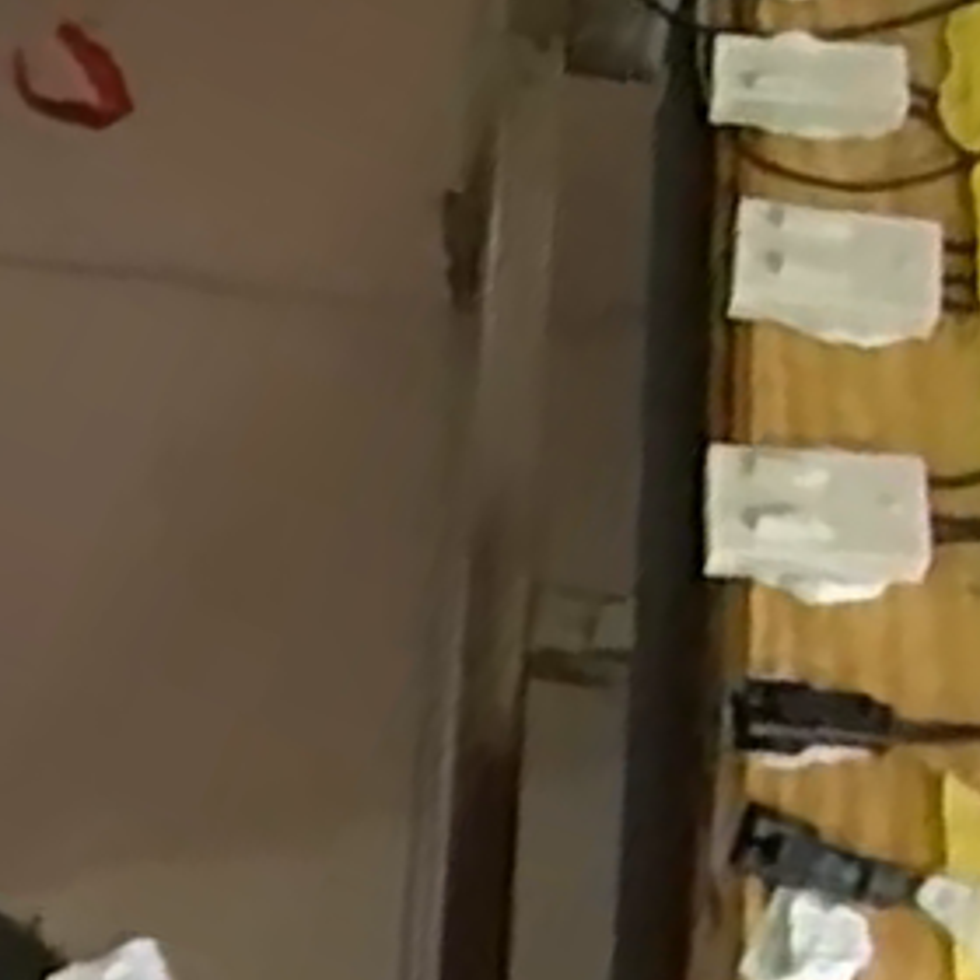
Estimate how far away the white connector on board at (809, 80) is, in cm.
31.2
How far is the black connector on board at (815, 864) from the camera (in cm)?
25.7
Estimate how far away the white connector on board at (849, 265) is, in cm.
29.8
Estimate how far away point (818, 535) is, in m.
0.274
